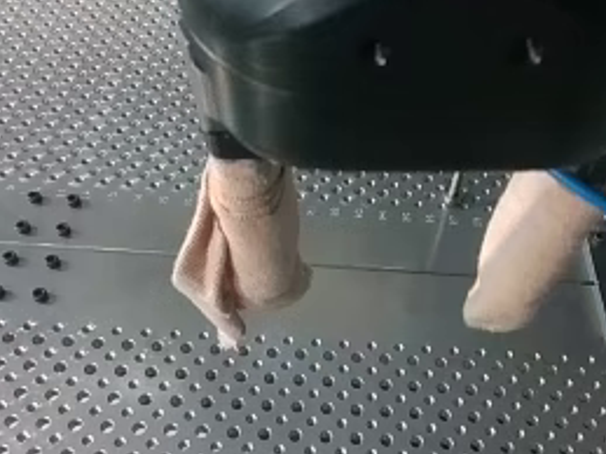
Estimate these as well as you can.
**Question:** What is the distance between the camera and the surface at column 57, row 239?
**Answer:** 22.0 inches

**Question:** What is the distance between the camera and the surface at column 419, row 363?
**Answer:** 19.4 inches

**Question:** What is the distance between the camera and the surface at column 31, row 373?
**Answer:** 19.2 inches

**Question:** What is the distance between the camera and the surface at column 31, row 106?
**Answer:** 25.7 inches

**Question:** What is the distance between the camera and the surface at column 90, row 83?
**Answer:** 26.7 inches

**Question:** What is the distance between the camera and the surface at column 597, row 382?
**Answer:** 19.2 inches

